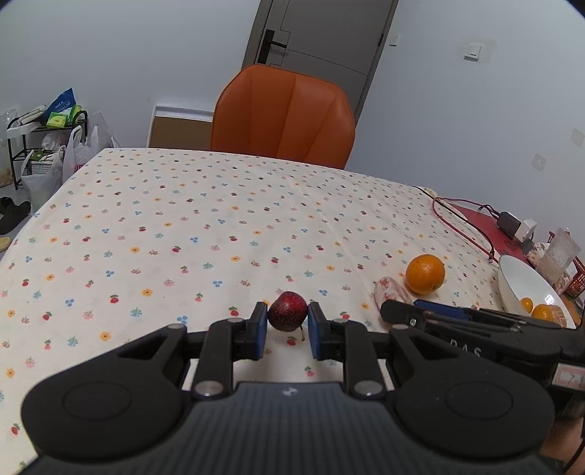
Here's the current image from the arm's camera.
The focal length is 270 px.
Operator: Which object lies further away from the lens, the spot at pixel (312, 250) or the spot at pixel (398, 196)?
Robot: spot at pixel (398, 196)
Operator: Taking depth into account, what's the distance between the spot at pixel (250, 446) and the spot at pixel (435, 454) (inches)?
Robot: 1.5
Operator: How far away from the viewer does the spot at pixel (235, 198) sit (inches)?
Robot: 12.5
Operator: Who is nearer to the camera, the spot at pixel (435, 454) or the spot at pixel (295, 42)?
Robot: spot at pixel (435, 454)
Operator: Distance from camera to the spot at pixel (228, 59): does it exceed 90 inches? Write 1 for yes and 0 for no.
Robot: 0
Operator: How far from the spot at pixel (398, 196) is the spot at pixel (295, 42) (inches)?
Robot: 59.1
